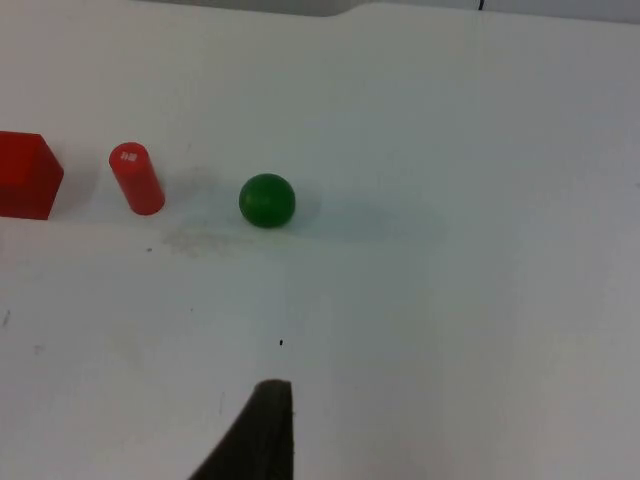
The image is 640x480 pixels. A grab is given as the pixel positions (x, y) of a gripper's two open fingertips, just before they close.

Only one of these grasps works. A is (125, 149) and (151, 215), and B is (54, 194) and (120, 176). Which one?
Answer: A

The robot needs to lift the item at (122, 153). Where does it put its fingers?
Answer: [[106, 192], [169, 170]]

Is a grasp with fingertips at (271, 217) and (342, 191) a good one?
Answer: No

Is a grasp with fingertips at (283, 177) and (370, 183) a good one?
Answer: No

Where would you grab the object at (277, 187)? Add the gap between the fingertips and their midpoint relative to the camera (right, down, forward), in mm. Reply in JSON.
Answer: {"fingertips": [[231, 223], [304, 198]], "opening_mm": 63, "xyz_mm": [-41, -37, 488]}

